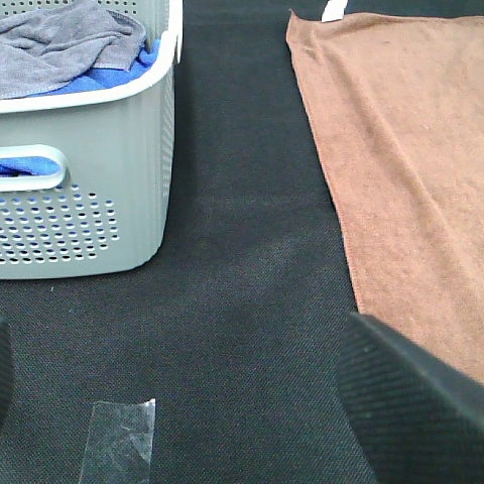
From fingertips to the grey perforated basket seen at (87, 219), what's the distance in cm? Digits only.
24.9

